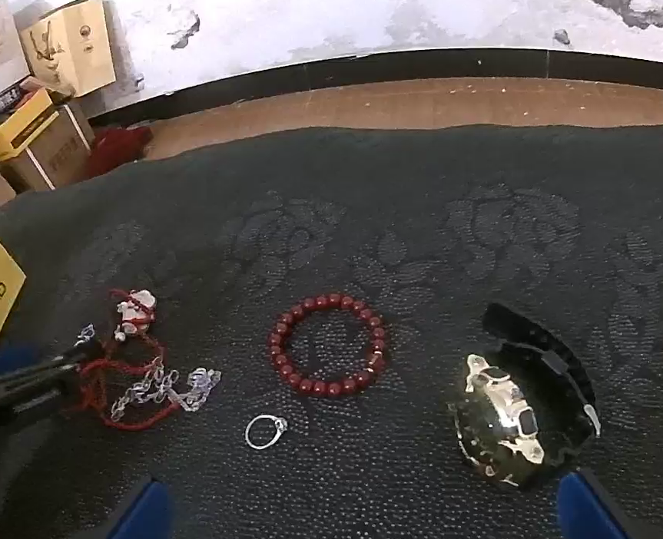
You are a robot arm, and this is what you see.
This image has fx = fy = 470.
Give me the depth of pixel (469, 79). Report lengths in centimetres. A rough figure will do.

About 143 centimetres.

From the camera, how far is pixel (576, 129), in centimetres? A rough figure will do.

Roughly 37 centimetres from the viewpoint.

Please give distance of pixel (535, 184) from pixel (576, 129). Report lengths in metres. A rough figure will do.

Somewhere around 0.11 metres.

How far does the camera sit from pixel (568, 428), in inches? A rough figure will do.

7 inches.

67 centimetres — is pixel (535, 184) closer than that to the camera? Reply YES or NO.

YES

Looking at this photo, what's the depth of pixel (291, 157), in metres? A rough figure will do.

It's 0.40 metres away.

